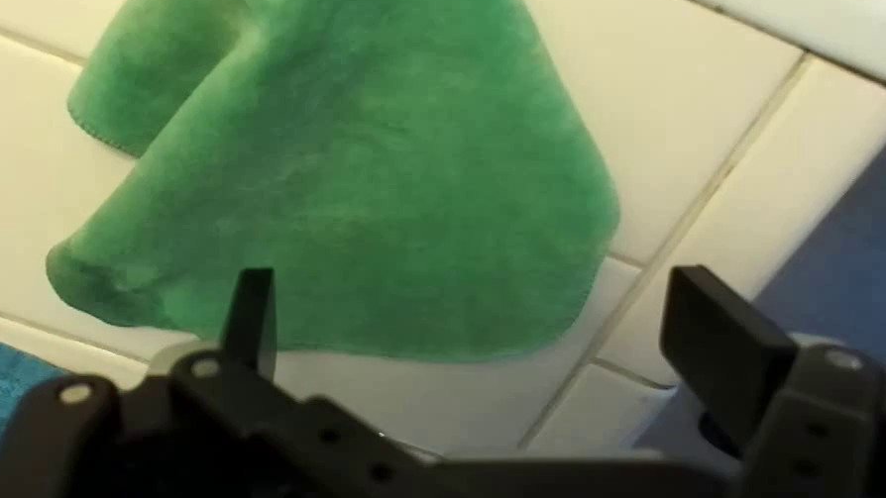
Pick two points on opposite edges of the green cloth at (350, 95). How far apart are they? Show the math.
Actual span: about 14.5 cm
Opposite edges: (81, 74), (578, 113)
Apparent span = sqrt((578 - 81)^2 + (113 - 74)^2) = 499 px
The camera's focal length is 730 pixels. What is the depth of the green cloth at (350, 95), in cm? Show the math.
Depth = focal length * actual span / apparent span = 730 * 14.5 / 499 = 21.2 cm
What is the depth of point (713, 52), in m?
0.208
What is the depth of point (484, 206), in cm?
22.7
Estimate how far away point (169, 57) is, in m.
0.200
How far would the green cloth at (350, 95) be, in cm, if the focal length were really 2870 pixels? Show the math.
Depth = focal length * actual span / apparent span = 2870 * 14.5 / 499 = 83.4 cm
